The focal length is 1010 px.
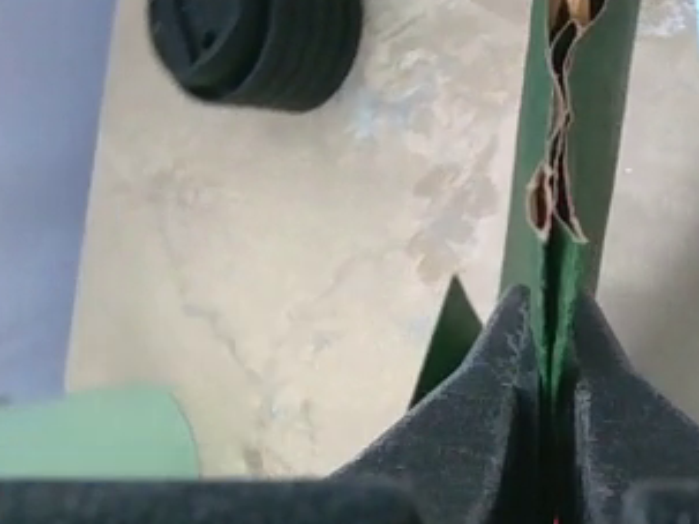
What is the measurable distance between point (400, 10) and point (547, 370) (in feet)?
1.252

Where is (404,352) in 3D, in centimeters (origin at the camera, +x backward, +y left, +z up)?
(-47.0, -2.7, -4.1)

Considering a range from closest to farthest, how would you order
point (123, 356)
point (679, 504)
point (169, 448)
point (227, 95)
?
point (679, 504)
point (227, 95)
point (169, 448)
point (123, 356)

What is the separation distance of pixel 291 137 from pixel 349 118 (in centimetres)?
4.2

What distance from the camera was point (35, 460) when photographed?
52.7 centimetres

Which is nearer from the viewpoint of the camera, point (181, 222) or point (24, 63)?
point (181, 222)

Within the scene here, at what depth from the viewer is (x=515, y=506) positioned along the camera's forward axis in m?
0.071

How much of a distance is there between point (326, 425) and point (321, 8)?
0.201 metres

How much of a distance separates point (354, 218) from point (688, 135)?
181 millimetres

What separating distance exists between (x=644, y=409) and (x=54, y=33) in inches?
24.15

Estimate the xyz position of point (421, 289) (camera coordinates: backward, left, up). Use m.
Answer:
(-0.463, -0.034, -0.012)

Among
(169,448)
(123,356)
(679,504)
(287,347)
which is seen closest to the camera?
(679,504)

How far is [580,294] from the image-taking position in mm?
127

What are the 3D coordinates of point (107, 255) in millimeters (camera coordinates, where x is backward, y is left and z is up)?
(-639, 140, 5)

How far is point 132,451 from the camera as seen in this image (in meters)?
0.560

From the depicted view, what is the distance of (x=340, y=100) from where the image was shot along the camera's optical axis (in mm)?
497

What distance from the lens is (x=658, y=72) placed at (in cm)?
37.2

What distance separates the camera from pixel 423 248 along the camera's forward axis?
461 millimetres

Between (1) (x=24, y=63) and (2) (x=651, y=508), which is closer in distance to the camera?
(2) (x=651, y=508)

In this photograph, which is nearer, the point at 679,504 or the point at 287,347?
the point at 679,504

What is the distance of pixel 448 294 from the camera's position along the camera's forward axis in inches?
15.81

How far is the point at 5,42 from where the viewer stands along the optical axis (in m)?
0.638

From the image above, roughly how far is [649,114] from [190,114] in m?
0.290
